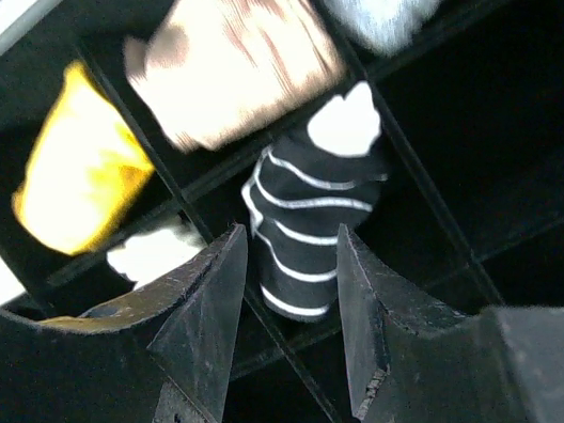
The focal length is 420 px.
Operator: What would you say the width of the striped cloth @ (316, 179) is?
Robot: 5.0cm.
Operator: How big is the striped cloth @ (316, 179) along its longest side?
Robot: 9.5cm.
